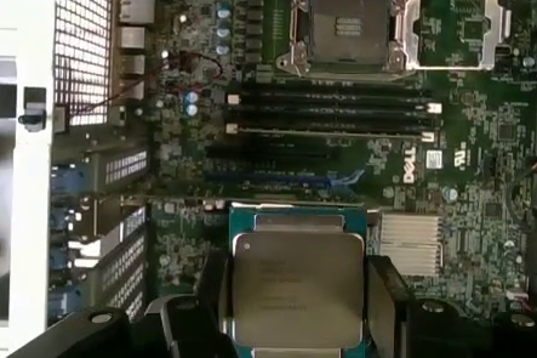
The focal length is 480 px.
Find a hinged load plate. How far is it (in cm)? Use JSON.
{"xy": [457, 24], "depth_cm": 35.2}
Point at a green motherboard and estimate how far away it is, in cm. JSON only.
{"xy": [238, 22], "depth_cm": 35.4}
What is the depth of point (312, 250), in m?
0.157
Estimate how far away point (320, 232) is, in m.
0.158
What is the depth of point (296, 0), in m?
0.350
